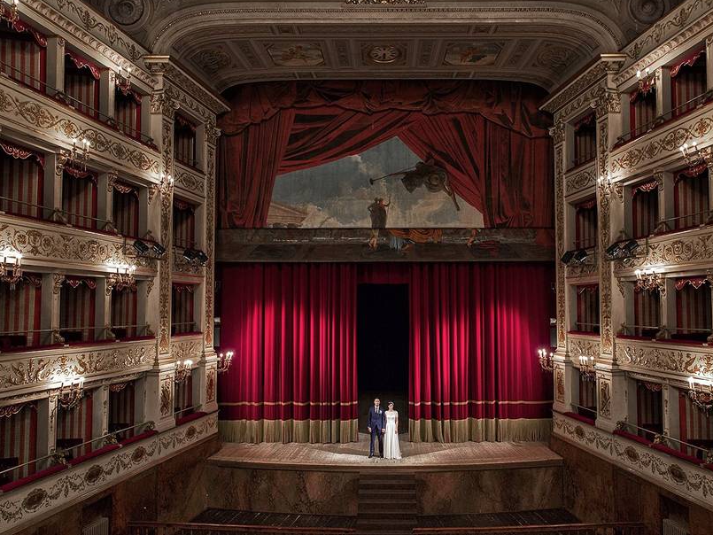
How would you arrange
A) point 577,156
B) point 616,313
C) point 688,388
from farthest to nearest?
1. point 577,156
2. point 616,313
3. point 688,388

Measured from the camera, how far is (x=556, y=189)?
14770mm

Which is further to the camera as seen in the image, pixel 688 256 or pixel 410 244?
pixel 410 244

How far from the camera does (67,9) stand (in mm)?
10297

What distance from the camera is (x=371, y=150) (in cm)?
1594

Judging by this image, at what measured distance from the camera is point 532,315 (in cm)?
1549

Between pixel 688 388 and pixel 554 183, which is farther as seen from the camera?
pixel 554 183

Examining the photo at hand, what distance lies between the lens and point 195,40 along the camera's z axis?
44.4 ft

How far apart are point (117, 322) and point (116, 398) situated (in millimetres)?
1705

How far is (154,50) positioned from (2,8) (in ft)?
13.5

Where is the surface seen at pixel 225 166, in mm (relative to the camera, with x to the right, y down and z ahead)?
(-3819, -2940, 15959)

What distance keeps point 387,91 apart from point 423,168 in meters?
2.56

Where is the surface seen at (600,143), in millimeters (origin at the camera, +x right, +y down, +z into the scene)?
(5783, -2953, 12538)

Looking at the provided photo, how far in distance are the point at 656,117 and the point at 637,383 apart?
18.8 ft

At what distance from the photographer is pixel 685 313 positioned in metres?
10.5

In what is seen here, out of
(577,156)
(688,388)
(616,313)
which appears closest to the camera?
(688,388)

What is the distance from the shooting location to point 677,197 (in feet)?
35.3

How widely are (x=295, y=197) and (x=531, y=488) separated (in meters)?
10.1

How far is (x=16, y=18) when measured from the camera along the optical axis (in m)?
9.22

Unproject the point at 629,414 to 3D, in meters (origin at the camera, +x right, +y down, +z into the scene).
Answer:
(5.99, 3.22, 11.53)

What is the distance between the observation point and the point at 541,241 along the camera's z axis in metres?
15.2

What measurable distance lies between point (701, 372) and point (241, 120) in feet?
43.3

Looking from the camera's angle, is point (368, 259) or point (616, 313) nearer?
point (616, 313)
